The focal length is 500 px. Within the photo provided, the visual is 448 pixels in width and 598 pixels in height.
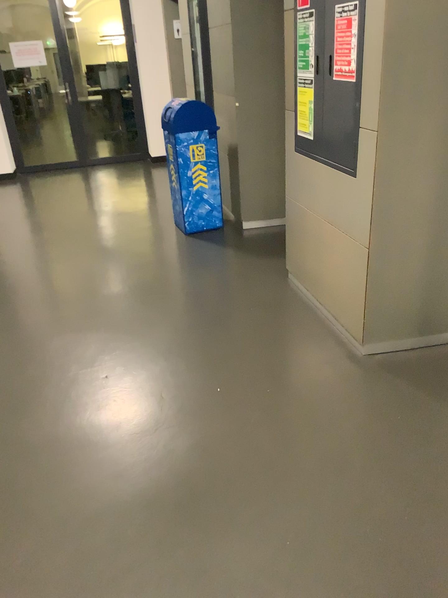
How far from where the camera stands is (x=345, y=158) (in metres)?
2.31

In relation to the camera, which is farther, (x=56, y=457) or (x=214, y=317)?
(x=214, y=317)

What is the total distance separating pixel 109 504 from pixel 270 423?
72cm

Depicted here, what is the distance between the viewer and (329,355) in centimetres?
252

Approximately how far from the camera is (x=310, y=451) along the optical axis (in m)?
1.93

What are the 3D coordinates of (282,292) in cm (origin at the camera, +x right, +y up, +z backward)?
(38, 0, -320)

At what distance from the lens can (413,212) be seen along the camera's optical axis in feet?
7.12

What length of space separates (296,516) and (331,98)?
1.82 meters

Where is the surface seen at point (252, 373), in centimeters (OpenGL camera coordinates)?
(14, -40, -242)

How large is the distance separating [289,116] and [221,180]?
1566mm

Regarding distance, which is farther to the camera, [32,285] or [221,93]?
[221,93]

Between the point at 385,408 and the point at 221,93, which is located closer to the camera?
the point at 385,408

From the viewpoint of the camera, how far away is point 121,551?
1.60m

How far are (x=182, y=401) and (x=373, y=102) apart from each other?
1.51m

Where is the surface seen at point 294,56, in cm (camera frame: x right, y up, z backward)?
(38, 127, -267)

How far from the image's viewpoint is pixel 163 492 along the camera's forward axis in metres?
1.80

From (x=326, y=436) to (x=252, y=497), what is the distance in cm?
42

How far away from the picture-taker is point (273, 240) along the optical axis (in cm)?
412

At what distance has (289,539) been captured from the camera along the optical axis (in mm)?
1592

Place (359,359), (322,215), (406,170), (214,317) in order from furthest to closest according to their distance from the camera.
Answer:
(214,317)
(322,215)
(359,359)
(406,170)

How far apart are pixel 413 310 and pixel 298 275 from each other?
3.08ft

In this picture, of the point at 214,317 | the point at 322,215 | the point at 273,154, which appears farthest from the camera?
the point at 273,154

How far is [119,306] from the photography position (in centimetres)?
317
